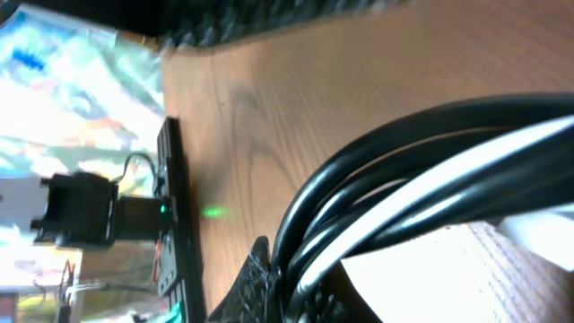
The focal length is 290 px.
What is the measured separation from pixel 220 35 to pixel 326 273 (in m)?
0.07

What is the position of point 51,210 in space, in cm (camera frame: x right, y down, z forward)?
(-24.8, 5.3, 30.6)

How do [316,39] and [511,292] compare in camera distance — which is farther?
[316,39]

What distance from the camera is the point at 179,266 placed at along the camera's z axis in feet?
1.16

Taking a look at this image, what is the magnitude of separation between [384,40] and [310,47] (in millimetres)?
81

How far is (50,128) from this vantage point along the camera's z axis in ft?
2.93

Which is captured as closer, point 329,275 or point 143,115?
point 329,275

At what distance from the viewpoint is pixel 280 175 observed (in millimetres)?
267

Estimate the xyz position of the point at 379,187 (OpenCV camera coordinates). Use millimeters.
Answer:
(23, 6, 70)

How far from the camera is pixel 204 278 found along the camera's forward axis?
35.1 centimetres

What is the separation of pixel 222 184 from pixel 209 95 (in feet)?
0.52

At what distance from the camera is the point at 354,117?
210mm

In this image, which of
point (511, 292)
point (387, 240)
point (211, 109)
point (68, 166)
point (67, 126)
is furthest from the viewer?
point (68, 166)

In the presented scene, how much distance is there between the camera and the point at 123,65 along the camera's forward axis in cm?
84.6

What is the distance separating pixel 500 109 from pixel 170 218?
1.304 ft

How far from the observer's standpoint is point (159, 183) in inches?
17.65

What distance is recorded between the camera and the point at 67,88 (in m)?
0.83
